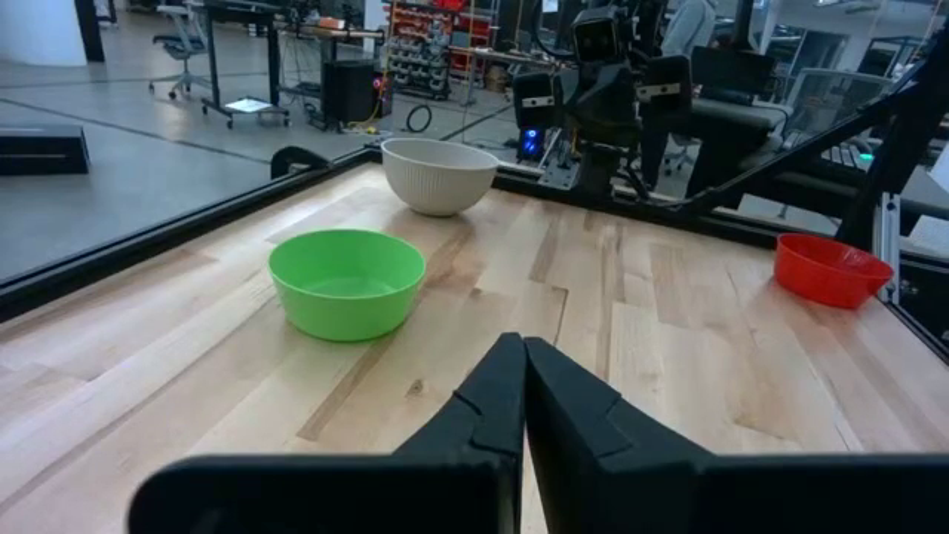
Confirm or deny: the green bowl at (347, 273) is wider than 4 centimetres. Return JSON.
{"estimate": true}
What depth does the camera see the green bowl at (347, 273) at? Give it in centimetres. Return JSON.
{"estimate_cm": 42.6}
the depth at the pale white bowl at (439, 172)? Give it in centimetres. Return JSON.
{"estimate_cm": 56.0}
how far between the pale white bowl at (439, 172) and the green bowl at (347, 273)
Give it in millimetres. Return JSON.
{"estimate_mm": 192}
